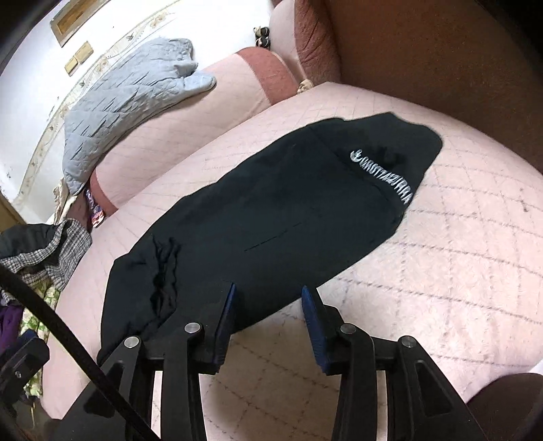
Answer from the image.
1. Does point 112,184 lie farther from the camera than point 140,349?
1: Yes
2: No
1
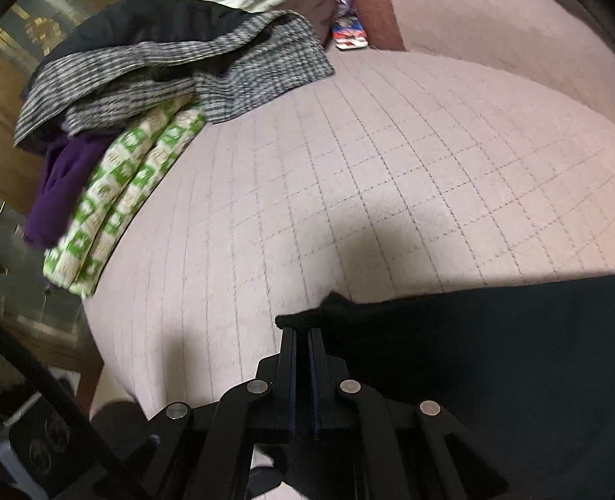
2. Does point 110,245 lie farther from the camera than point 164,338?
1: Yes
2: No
1
